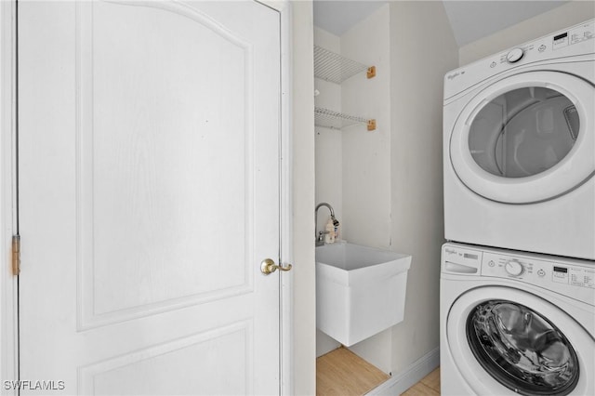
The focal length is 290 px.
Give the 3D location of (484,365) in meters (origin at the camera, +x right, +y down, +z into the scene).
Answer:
(0.90, 0.81, 1.42)

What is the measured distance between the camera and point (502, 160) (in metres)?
1.45

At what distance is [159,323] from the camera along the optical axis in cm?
94

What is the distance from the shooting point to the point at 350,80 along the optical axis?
6.59ft

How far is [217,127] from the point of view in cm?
103

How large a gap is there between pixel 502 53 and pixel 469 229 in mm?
858

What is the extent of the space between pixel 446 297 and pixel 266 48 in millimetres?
1464

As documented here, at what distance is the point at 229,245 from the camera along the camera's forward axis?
3.48 feet

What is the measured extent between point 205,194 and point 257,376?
0.73 metres

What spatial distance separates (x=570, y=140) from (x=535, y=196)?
26cm

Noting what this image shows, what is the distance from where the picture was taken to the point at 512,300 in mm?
1276

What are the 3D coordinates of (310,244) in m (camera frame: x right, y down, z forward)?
(0.06, 0.21, 1.32)

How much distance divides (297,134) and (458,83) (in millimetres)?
964

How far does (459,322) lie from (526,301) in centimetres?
32

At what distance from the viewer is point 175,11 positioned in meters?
0.95

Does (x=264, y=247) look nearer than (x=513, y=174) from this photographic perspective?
Yes

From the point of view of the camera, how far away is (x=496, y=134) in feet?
4.82

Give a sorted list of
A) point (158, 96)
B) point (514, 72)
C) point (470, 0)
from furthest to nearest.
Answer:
1. point (470, 0)
2. point (514, 72)
3. point (158, 96)

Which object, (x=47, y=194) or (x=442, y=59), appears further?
(x=442, y=59)

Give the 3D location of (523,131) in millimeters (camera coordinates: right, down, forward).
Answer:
(1073, -315, 1397)

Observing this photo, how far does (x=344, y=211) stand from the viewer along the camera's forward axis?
2.08m

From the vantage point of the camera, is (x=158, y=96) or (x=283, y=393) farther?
(x=283, y=393)

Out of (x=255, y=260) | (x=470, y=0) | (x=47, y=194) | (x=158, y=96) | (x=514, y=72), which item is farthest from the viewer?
(x=470, y=0)
